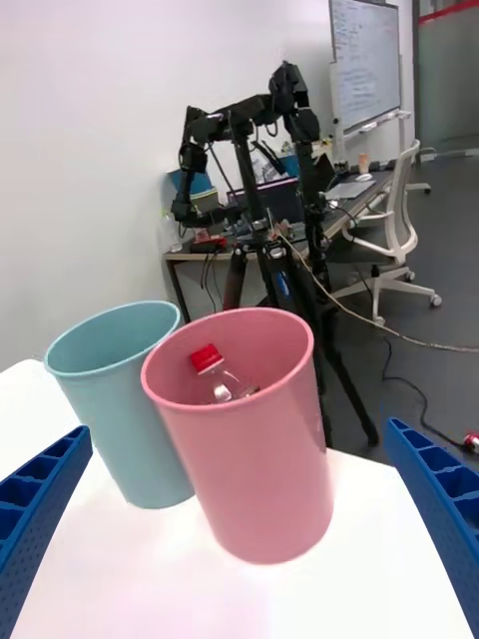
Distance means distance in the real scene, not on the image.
(1) I'd like to know the distance between point [99, 209] and point [369, 352]. Use a full sentence.
Solution: The vector from point [99, 209] to point [369, 352] has a length of 1.50 m.
(2) How far into the scene is point [239, 160], counting from the camera? Tell me briefly.
Solution: Looking through the camera, point [239, 160] is about 0.86 m away.
(3) Could you check if point [117, 600] is closer to the camera than 0.6 m? (yes/no)
Solution: yes
(4) What depth does the camera see point [81, 169] at? Tell me briefly.
Solution: The range from the camera to point [81, 169] is 1.60 m.
